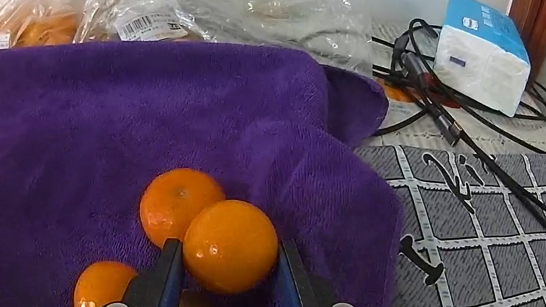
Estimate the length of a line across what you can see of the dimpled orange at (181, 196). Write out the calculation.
Physical size ~ 3.7 cm
Endpoints: (144, 231), (206, 174)
Size in pixels = sqrt((206 - 144)**2 + (231 - 174)**2) = 84 px
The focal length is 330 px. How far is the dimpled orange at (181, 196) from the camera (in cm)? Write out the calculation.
Distance = focal length * physical size / size in pixels = 330 * 3.7 / 84 = 14.5 cm
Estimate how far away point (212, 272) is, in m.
0.103
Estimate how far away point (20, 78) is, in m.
0.233
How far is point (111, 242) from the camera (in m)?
0.152
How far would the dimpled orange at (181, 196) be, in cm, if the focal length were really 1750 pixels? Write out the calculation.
Distance = focal length * physical size / size in pixels = 1750 * 3.7 / 84 = 77.1 cm
